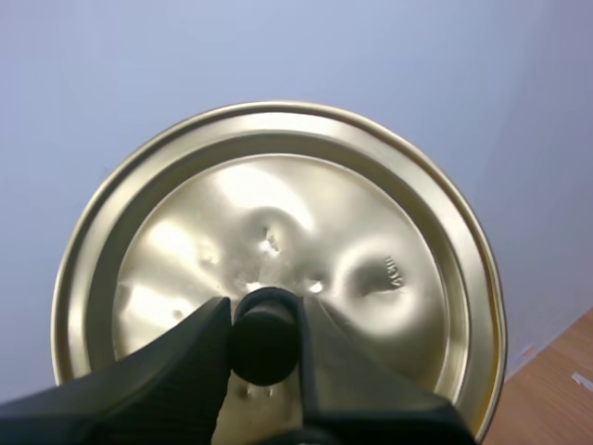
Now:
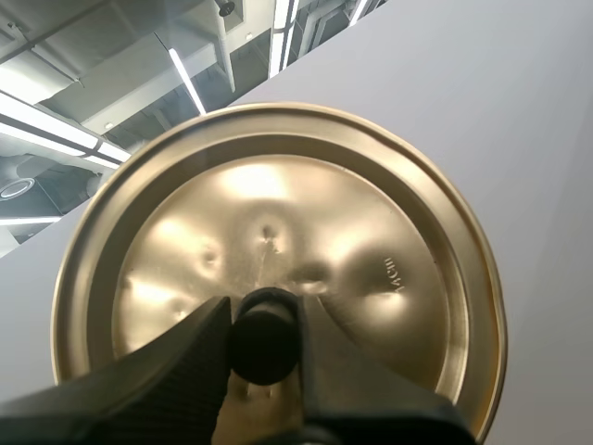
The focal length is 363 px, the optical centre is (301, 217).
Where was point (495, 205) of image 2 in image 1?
[447, 94]
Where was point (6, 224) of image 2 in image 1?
out of view
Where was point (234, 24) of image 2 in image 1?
out of view
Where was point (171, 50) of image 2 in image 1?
out of view
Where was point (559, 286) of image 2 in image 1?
[501, 190]
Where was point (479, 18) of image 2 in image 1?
out of view
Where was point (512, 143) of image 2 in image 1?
[475, 14]
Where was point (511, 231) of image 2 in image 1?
[462, 127]
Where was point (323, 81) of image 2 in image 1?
out of view
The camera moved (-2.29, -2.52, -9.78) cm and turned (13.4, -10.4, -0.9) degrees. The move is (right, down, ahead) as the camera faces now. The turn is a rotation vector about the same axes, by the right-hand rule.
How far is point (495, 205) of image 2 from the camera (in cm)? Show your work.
Same point in image 1: (447, 94)
Lens distortion: small
Corrected for the turn = (447, 94) rotated by (-13.4, 10.4, 0.9) degrees = (522, 179)
Shift in x = 522 - 495 = 27 px
Pixels from centre = 522 - 301 = 221 px
Depth = (focal length * move right - pixels from centre * move ahead) / shift = (363 * (-2.29) - 221 * (-9.78)) / 27 = (-831.27 - (-2161.38)) / 27 = 1330.11 / 27 = 49.3 cm
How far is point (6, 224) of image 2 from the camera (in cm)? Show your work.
Same point in image 1: out of view, so can't triangulate
Depth: about 132.2 cm
